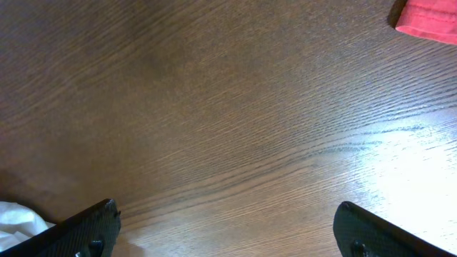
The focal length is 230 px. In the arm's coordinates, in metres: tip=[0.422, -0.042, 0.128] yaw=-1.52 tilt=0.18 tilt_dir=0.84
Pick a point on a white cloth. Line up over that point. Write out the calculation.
White cloth: pixel (23, 224)
Spot straight below the gripper: (245, 123)
Offset right in the image ≈ -0.293 m
Offset up in the image ≈ -0.156 m
Image right, in the arm's axes = (cos(yaw), sin(yaw)) = (cos(-1.52), sin(-1.52)) = (0.051, -0.999)
Image up, in the arm's axes = (-sin(yaw), cos(yaw)) = (0.999, 0.051)
Move = offset right * image right + offset up * image up = -0.293 * (0.051, -0.999) + (-0.156) * (0.999, 0.051) = (-0.171, 0.285) m
Target = tip + move = (0.422, -0.042) + (-0.171, 0.285) = (0.251, 0.243) m
Length of the move = sqrt((-0.171)^2 + 0.285^2) = 0.332 m
Lined up before the move (within 0.02 m)? 0.332 >= 0.02, so no
